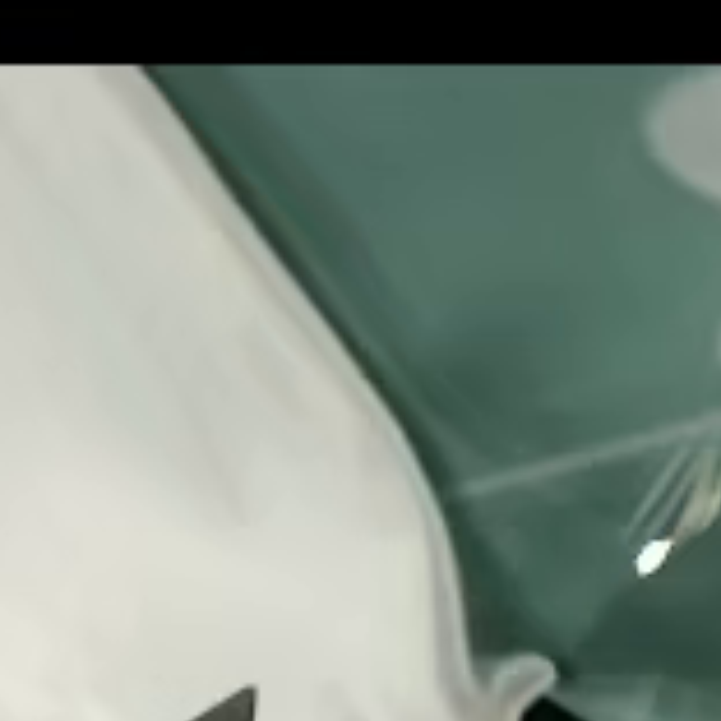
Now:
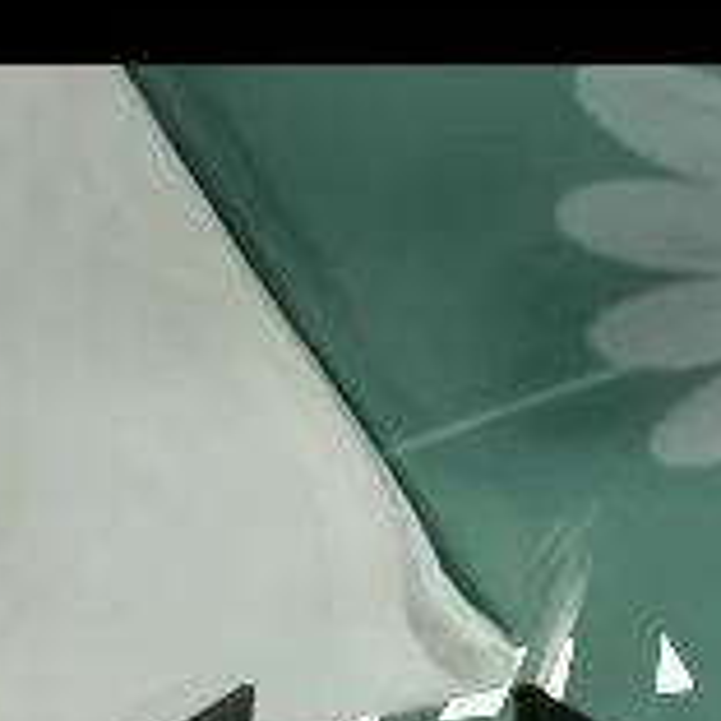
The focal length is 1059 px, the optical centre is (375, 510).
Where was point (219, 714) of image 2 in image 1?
on the gripper
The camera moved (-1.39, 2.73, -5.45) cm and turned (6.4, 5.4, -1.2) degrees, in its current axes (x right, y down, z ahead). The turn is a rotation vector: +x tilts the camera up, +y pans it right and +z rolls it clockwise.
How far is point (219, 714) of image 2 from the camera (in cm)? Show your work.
Match in image 1: it moves with the camera, so can't triangulate
Estimated depth ~ 17.8 cm
